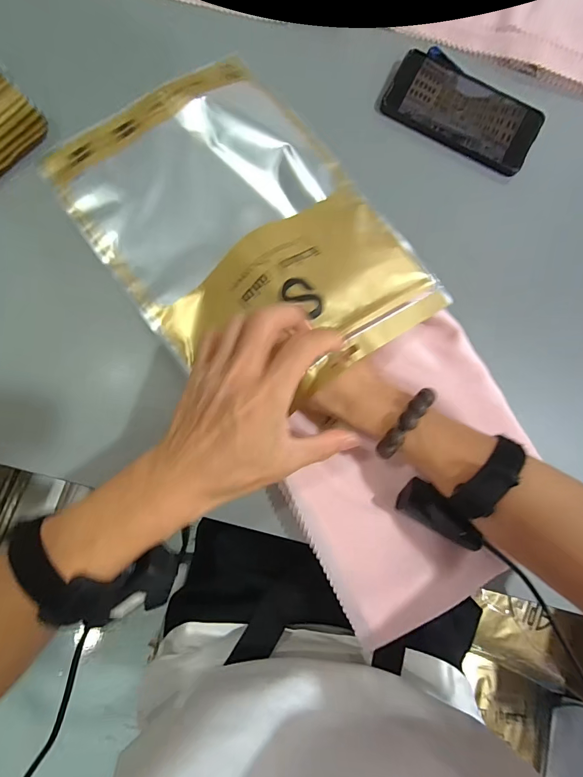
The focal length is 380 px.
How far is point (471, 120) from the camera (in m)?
0.399
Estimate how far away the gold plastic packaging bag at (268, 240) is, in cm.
35.0
